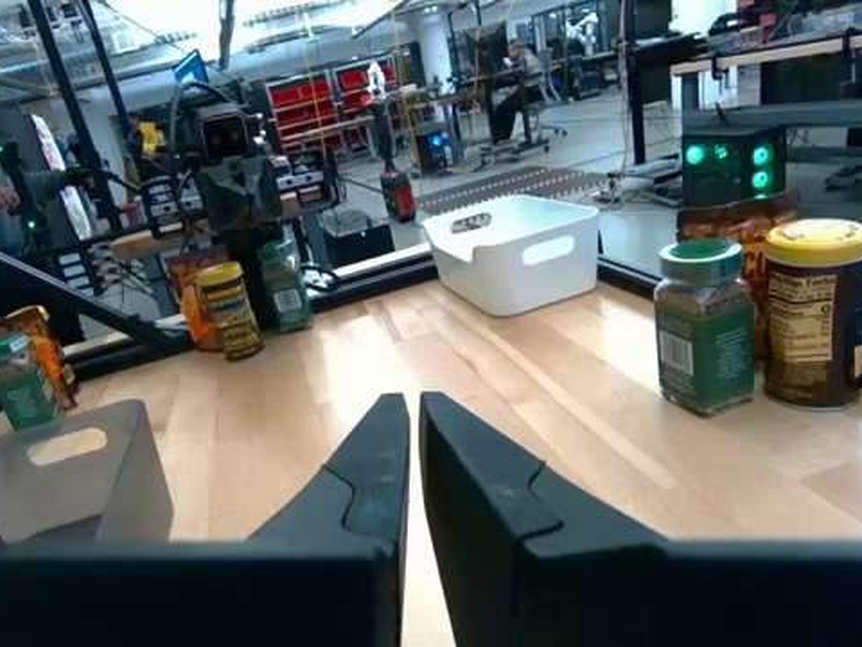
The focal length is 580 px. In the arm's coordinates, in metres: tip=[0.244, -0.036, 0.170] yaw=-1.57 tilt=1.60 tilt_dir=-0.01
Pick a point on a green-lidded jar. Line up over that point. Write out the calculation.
Green-lidded jar: at (704, 308)
Where the gripper would land: below the picture
Offset right in the picture ≈ 0.188 m
Offset up in the picture ≈ 0.238 m
Picture right, in the arm's axes = (cos(yaw), sin(yaw)) = (cos(-1.57), sin(-1.57)) = (0.001, -1.000)
Picture up, in the arm's axes = (-sin(yaw), cos(yaw)) = (1.000, 0.001)
Move = offset right * picture right + offset up * picture up = 0.188 * (0.001, -1.000) + 0.238 * (1.000, 0.001) = (0.238, -0.188) m
Goal = tip + move = (0.244, -0.036) + (0.238, -0.188) = (0.482, -0.224) m
Length of the move = sqrt(0.238^2 + (-0.188)^2) = 0.303 m
Lined up to begin with (within 0.02 m)? 0.303 >= 0.02, so no
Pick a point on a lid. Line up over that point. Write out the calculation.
Lid: at (821, 241)
Where the gripper would land: below the picture
Offset right in the picture ≈ 0.247 m
Offset up in the picture ≈ 0.226 m
Picture right, in the arm's axes = (cos(yaw), sin(yaw)) = (cos(-1.57), sin(-1.57)) = (0.001, -1.000)
Picture up, in the arm's axes = (-sin(yaw), cos(yaw)) = (1.000, 0.001)
Move = offset right * picture right + offset up * picture up = 0.247 * (0.001, -1.000) + 0.226 * (1.000, 0.001) = (0.226, -0.247) m
Goal = tip + move = (0.244, -0.036) + (0.226, -0.247) = (0.470, -0.283) m
Length of the move = sqrt(0.226^2 + (-0.247)^2) = 0.335 m
Lined up to begin with (within 0.02 m)? 0.335 >= 0.02, so no
